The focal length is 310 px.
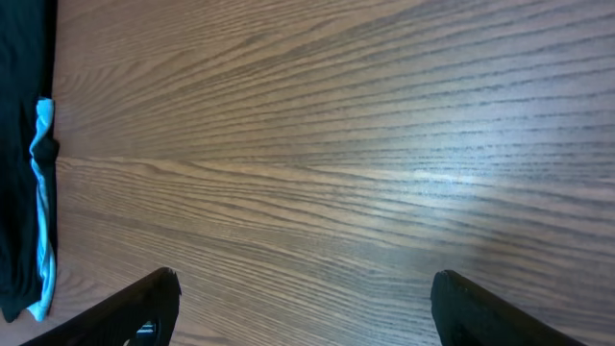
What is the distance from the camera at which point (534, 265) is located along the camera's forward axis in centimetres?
17.8

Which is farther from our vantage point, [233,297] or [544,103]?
[233,297]

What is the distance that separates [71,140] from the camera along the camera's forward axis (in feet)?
1.470

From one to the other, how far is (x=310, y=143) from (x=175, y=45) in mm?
209

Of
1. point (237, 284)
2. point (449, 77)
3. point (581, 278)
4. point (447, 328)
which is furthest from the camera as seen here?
point (237, 284)

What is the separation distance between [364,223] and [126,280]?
306mm

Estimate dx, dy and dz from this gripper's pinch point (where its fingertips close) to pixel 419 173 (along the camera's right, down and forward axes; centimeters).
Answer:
(7.8, -3.4, 11.7)

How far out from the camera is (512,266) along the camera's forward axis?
0.183 meters

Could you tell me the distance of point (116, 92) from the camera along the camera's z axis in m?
0.396

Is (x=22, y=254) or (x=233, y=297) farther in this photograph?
(x=22, y=254)

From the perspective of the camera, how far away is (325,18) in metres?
0.253

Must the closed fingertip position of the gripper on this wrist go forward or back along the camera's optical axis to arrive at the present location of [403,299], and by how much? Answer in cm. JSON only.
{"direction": "forward", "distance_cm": 11.9}

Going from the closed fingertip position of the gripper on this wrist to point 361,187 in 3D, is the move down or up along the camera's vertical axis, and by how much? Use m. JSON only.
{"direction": "up", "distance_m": 0.023}

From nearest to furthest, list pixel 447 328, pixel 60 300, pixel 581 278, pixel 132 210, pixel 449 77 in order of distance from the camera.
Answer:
1. pixel 447 328
2. pixel 581 278
3. pixel 449 77
4. pixel 132 210
5. pixel 60 300

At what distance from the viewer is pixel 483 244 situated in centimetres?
19.1

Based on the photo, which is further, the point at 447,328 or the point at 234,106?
the point at 234,106

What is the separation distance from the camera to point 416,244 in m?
0.211

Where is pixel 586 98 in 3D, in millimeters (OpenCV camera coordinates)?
(156, -40, 170)

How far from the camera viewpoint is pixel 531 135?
0.182 meters

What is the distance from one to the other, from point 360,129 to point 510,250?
123 mm

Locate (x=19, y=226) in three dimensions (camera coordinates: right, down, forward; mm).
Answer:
(-434, 83, 470)

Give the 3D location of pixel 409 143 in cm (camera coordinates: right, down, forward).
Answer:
(7.3, -1.9, 21.6)

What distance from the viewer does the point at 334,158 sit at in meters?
0.243

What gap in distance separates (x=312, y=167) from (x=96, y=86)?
1.165ft

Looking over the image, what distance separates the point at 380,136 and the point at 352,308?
12.9 cm

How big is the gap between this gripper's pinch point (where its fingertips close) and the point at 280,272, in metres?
0.177
